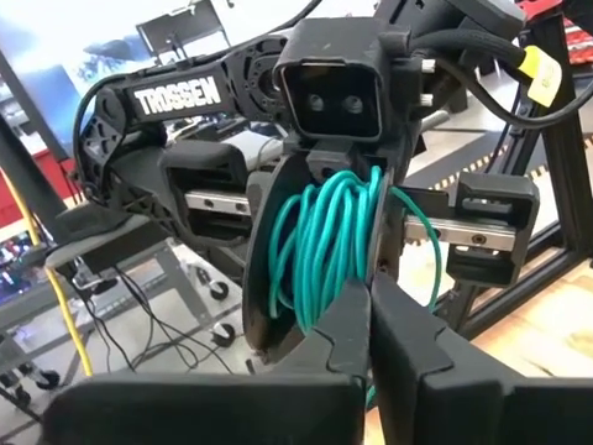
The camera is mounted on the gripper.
Could you tell me how far apart the spot at (227,163) and the spot at (329,141) really are? Measure in inches. 2.2 inches
How far does the spot at (179,262) lie from the point of view of this shot? Measure in inches. 77.4 inches
How far back from the lens is the spot at (253,46)? Measure in inches. 10.4 inches
As seen in the photo, which lies farther from the camera: the spot at (227,163) or the spot at (169,283)? The spot at (169,283)
Can you tell me which is farther away, the spot at (329,141) or the spot at (502,344)? The spot at (502,344)
What is the distance between the camera and the spot at (476,147)? Measure in inches. 119.1 inches
